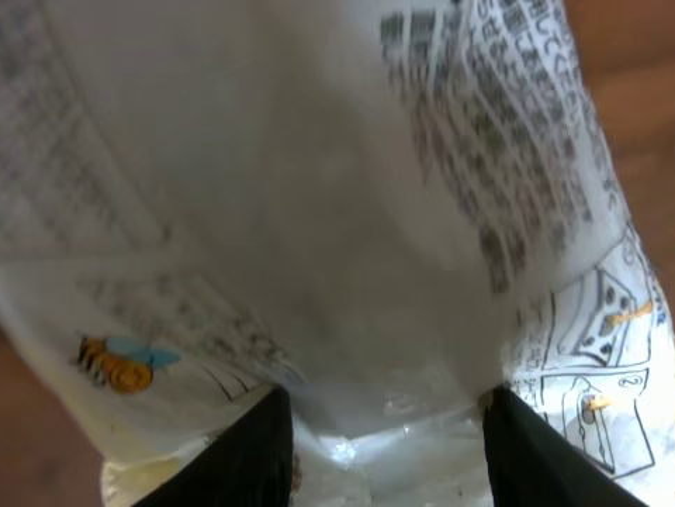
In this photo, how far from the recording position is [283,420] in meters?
0.09

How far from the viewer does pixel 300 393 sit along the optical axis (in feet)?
0.33

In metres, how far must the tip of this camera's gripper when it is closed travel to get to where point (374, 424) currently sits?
0.006

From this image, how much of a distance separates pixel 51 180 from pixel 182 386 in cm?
5.0

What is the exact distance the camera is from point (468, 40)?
0.299ft

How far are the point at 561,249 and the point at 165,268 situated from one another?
8.6 centimetres

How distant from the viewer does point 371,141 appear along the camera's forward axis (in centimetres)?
9.4

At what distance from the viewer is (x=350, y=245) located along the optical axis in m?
0.10

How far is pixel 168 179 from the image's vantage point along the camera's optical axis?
0.10m

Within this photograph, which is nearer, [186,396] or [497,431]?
[497,431]

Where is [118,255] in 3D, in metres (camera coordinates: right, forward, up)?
(-0.046, 0.102, 0.000)

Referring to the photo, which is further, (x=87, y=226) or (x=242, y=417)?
(x=87, y=226)

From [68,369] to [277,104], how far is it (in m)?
0.07

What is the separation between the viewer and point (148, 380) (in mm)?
103

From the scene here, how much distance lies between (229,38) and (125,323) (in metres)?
0.06

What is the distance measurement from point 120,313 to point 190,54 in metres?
0.06

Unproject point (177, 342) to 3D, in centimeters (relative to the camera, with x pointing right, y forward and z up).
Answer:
(-3.4, 10.2, -1.9)

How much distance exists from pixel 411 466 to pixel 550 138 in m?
0.08

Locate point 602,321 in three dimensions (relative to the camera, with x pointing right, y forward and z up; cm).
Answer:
(5.9, 9.5, -1.5)

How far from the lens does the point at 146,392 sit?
10.3cm

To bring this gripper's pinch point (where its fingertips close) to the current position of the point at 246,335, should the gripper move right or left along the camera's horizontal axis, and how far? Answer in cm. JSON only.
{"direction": "left", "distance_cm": 2.8}

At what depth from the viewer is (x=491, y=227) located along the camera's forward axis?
95mm

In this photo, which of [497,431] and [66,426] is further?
[66,426]

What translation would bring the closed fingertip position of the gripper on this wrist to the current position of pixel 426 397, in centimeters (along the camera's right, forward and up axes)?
(1.0, 0.4, 0.2)
